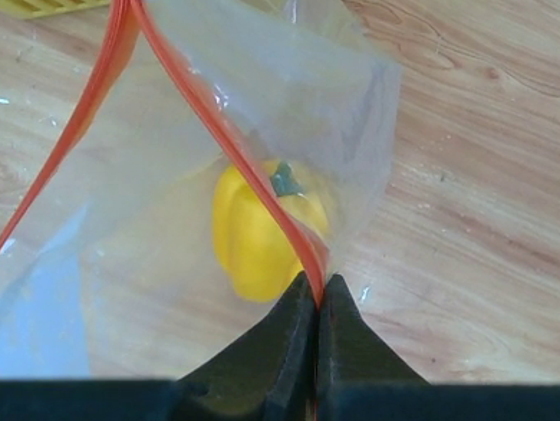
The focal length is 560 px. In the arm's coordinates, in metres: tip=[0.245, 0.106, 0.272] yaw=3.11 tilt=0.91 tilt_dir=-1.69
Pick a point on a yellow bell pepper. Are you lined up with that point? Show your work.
Yellow bell pepper: pixel (254, 253)
Going straight down, the gripper lands at: (293, 256)
Error right in the image ≈ -0.025 m
Error up in the image ≈ 0.004 m
Image right, in the arm's axes = (cos(yaw), sin(yaw)) = (cos(3.11), sin(3.11)) = (-1.000, 0.032)
Image up, in the arm's axes = (-sin(yaw), cos(yaw)) = (-0.032, -1.000)
Move = error right * image right + error up * image up = -0.025 * (-1.000, 0.032) + 0.004 * (-0.032, -1.000) = (0.025, -0.005) m
Goal = tip + move = (0.245, 0.106) + (0.025, -0.005) = (0.270, 0.101) m
Distance to move = sqrt(0.025^2 + (-0.005)^2) = 0.025 m
Lined up (within 0.02 m)? 0.025 >= 0.02, so no
